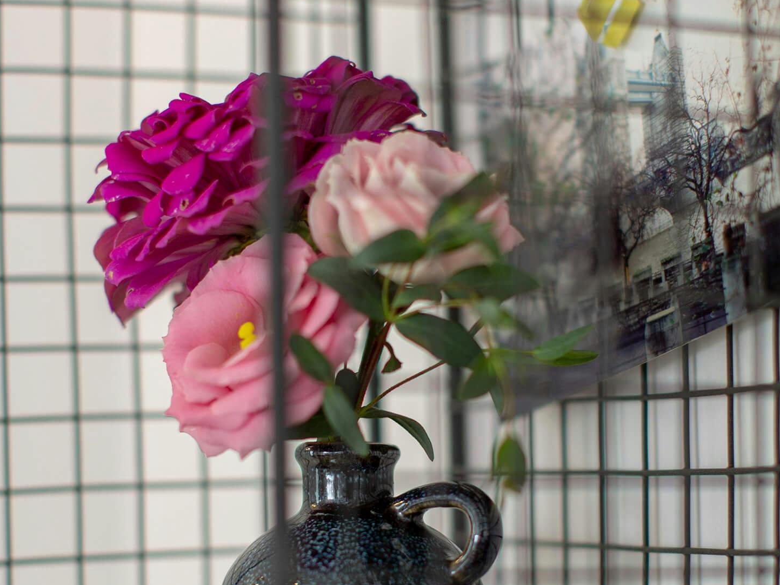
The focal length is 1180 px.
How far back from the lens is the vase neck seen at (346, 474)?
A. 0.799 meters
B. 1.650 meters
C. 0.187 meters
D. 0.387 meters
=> D
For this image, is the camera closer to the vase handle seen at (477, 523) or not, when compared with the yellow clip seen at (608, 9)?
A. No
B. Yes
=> B
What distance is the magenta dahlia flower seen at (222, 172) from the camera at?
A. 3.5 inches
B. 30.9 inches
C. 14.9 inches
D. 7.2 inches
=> C
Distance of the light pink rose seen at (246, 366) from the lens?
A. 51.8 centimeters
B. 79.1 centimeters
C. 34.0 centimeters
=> C
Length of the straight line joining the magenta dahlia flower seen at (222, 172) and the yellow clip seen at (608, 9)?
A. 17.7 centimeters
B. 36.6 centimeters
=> A
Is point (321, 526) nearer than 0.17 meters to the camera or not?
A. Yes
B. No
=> B
